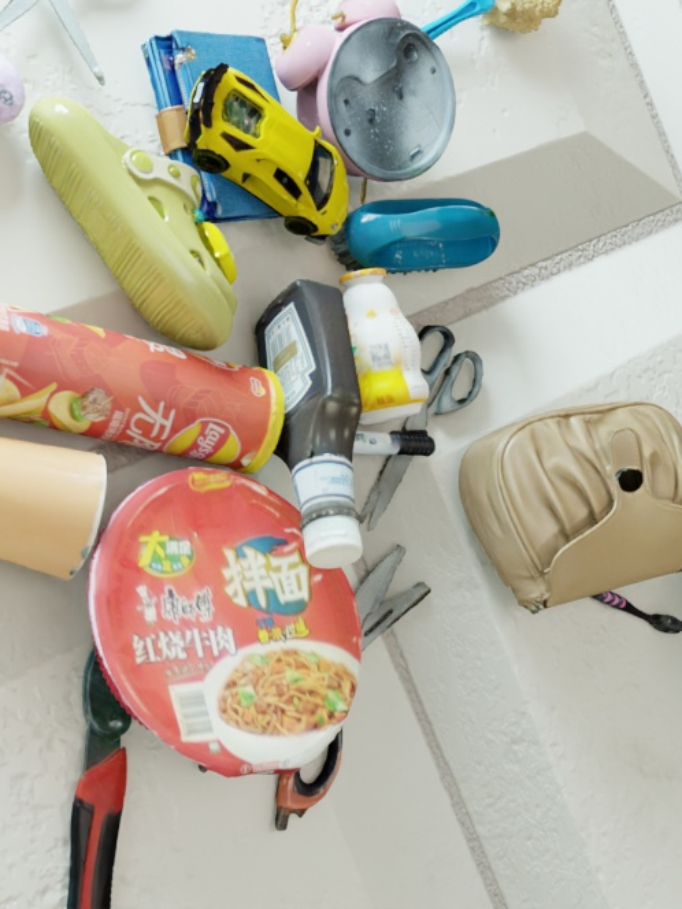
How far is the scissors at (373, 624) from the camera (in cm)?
86.4
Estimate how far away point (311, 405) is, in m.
0.805
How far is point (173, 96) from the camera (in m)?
0.863
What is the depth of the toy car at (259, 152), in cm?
85.8
